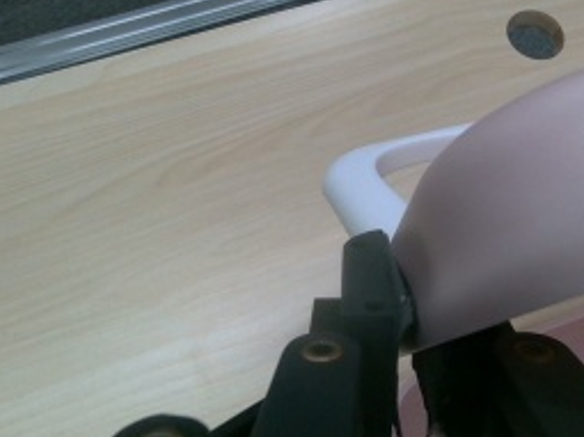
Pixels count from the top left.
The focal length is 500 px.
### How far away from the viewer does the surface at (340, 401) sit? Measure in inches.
About 2.4 inches

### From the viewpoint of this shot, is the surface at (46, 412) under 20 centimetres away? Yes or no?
No

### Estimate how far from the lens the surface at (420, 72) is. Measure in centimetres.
About 38.4 centimetres

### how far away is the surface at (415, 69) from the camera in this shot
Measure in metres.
About 0.384 metres

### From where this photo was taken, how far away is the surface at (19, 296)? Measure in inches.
About 13.3 inches

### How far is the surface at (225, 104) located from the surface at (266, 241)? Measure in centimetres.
About 11.1 centimetres

